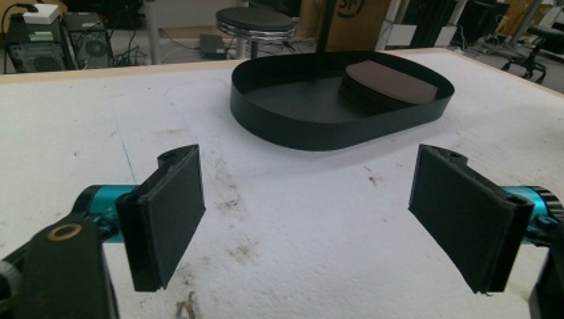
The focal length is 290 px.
The picture puts the cloth near (389, 83) at a depth of 34.1 centimeters.
The real-world distance between the cardboard box near (355, 15) and the spot at (39, 206) is approximately 252.6 centimeters.
The distance from the camera to the cardboard box near (355, 15) is 228.5 centimeters.
Along the camera's viewing axis, the spot at (329, 249) is 18.1 centimeters out.
The depth at the spot at (547, 51) is 308.8 centimeters.
Seen from the camera, the spot at (39, 206) lies at a depth of 17.6 centimeters.
The actual distance between the spot at (16, 202) and the spot at (329, 249) is close to 19.5 centimeters.
How much farther the spot at (417, 148) is than the spot at (468, 275) from the camera: 21.3 centimeters.
